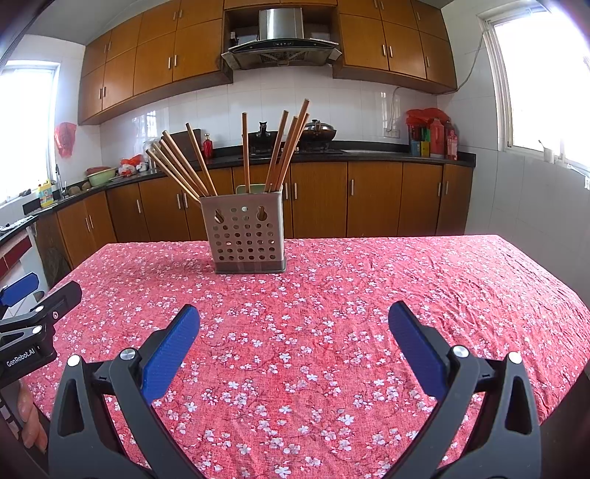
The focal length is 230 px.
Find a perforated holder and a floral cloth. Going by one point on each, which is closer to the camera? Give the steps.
Perforated holder: pixel (244, 225), depth ≈ 34.2 cm
Floral cloth: pixel (295, 380), depth ≈ 19.1 cm
Depths: 19.1 < 34.2
Answer: floral cloth
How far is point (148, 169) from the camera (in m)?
1.705
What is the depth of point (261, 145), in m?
1.494
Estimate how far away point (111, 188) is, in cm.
130.7
